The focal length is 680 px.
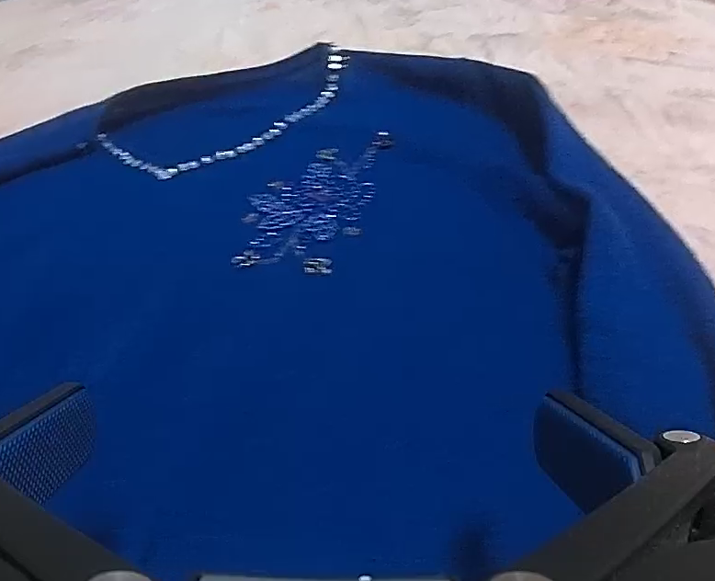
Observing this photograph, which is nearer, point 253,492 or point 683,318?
point 253,492

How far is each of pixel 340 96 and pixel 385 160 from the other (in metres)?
0.09

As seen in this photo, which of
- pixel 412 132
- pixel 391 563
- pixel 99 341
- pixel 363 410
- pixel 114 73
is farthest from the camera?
pixel 114 73

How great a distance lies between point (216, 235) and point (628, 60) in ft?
1.01

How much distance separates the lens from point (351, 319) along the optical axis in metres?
0.27

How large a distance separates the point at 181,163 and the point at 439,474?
9.66 inches

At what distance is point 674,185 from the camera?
12.64 inches

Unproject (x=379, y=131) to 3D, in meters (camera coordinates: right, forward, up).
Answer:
(0.012, 0.378, 0.089)

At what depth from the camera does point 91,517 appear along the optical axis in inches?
8.10

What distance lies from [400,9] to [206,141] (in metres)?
0.25

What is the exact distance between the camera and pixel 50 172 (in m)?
0.38

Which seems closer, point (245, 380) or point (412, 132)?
point (245, 380)

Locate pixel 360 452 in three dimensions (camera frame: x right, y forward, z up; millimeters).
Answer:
(1, 223, -54)

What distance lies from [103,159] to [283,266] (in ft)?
0.54

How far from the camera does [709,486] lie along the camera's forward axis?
0.08 m

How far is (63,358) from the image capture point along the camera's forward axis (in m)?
0.26

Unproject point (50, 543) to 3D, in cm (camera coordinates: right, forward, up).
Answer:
(-3.2, 6.3, -2.7)

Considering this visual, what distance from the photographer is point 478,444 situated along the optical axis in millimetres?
220

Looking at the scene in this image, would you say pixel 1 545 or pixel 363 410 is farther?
pixel 363 410

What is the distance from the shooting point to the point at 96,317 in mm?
283

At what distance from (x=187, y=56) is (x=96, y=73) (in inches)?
3.09

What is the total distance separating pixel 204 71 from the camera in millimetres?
486

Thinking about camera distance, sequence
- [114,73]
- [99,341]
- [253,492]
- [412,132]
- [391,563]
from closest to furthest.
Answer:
[391,563]
[253,492]
[99,341]
[412,132]
[114,73]
